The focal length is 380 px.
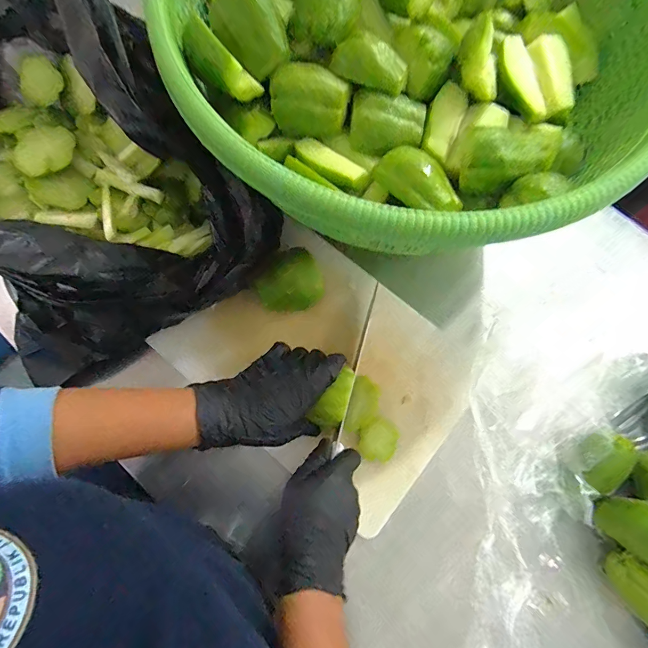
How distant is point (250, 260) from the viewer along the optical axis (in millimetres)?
412

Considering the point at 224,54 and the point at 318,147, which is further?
the point at 318,147

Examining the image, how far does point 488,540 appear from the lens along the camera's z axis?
390 millimetres

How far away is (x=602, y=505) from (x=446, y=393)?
0.206 m

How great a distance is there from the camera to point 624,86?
1.302 feet

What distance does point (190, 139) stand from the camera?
36.7cm

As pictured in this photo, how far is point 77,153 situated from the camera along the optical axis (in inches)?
15.85

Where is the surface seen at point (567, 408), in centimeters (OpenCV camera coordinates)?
(27.4, 9.5, 43.2)

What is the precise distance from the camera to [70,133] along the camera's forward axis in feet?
1.345

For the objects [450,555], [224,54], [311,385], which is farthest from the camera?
[450,555]

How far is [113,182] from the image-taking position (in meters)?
0.414

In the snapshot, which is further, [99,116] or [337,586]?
[99,116]

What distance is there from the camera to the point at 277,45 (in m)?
0.327

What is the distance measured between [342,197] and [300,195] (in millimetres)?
31

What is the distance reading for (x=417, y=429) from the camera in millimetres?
460

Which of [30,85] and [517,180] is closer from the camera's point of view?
[517,180]

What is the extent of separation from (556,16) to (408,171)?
0.938 ft

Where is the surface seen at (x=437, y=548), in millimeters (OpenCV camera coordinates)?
(132, 260, 445)

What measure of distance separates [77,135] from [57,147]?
2.4 centimetres

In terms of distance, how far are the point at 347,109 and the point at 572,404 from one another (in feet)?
1.300

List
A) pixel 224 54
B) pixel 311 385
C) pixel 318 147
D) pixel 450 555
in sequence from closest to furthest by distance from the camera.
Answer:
pixel 224 54, pixel 318 147, pixel 311 385, pixel 450 555

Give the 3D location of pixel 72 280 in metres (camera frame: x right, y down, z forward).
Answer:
(-0.242, -0.042, 0.369)

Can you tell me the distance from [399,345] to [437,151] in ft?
0.747
